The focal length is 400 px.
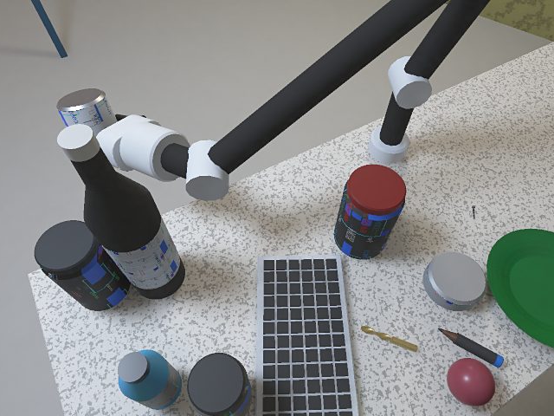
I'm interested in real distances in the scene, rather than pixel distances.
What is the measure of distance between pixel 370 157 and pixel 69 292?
1.754 feet

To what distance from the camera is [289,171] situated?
0.720 m

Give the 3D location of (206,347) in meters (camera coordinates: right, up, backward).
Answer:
(-0.097, -0.193, -0.548)

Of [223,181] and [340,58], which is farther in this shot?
[223,181]

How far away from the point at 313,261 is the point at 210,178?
0.211m

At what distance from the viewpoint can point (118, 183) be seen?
1.346 feet

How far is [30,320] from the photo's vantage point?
141.7cm

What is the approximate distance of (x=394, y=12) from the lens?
0.442 m

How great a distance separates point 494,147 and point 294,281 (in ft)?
1.590

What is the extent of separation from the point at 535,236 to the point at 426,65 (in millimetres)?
327

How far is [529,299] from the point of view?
578mm

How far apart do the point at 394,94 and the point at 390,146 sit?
4.60 inches

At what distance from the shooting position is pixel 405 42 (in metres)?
2.319

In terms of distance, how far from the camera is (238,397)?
41.8 cm

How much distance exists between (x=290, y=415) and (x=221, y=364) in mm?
125

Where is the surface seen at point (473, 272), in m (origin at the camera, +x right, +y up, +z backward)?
(0.289, -0.095, -0.570)

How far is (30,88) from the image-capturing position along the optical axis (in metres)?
2.084

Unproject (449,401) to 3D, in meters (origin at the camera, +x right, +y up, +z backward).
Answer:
(0.225, -0.252, -0.507)

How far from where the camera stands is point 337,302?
0.565 meters
